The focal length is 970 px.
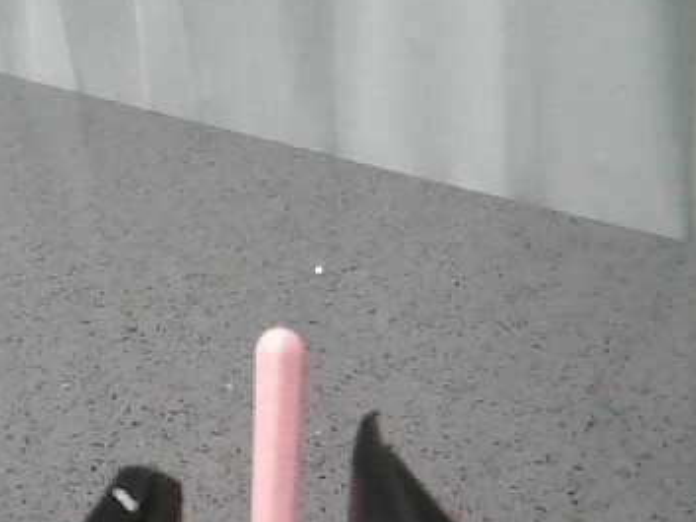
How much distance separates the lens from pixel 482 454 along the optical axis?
447mm

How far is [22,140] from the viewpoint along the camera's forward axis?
0.76 metres

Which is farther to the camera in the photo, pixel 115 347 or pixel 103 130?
pixel 103 130

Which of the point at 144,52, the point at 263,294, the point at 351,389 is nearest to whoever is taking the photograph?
the point at 351,389

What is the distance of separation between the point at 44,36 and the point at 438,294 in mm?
489

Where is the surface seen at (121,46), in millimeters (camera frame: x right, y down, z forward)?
(-190, -181, 801)

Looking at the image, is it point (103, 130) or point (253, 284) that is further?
point (103, 130)

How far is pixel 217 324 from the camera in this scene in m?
0.54

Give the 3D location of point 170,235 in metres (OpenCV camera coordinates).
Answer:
(-0.116, -0.017, 0.626)

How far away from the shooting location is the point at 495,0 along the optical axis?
606 millimetres

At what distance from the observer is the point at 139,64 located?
2.617 ft

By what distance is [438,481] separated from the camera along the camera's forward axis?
431 mm

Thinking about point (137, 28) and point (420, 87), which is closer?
point (420, 87)

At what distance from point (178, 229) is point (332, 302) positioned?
135mm

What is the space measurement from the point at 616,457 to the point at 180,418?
200mm

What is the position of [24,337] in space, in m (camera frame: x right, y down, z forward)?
(-0.180, 0.043, 0.526)

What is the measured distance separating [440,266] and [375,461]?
48.0 centimetres

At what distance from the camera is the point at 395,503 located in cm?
9.9

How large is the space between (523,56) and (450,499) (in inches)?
11.92

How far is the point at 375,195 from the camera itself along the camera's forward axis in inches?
26.32

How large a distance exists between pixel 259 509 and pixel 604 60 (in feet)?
1.68

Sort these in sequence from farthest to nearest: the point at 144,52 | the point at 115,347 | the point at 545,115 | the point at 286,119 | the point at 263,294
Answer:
the point at 144,52 → the point at 286,119 → the point at 545,115 → the point at 263,294 → the point at 115,347

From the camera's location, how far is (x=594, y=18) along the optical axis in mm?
578
